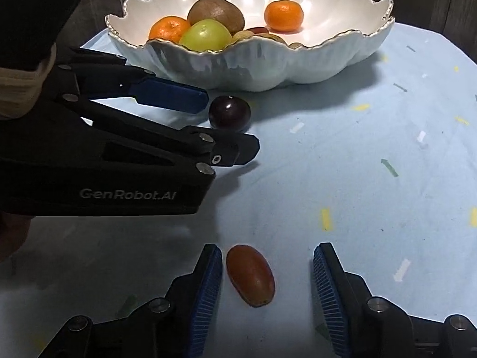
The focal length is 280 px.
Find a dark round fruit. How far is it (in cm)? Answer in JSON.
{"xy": [228, 111], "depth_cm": 18.5}
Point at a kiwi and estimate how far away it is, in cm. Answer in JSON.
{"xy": [210, 7], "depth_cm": 24.4}
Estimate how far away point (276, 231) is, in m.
0.145
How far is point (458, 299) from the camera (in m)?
0.112
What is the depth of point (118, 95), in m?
0.146
